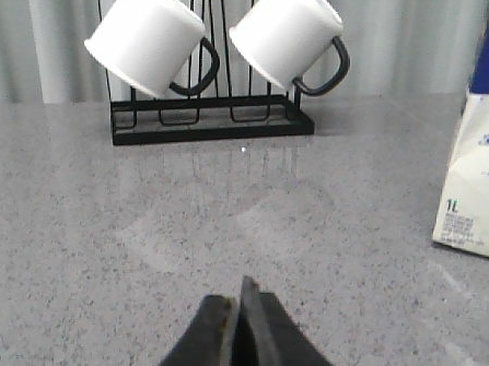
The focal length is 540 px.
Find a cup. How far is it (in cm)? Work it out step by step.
Position in the image: (149, 33)
Endpoints: (109, 10), (210, 82)
Size in pixels = sqrt((210 - 109)^2 + (82 - 10)^2) = 124 px
Real size ≈ 12.0 cm
Depth = focal length * real size / size in pixels = 540 * 12.0 / 124 = 52.3 cm
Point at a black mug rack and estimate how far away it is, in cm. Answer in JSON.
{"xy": [224, 115], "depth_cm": 65.7}
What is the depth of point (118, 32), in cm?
50.0
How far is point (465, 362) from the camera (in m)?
0.285
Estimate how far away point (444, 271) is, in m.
0.362
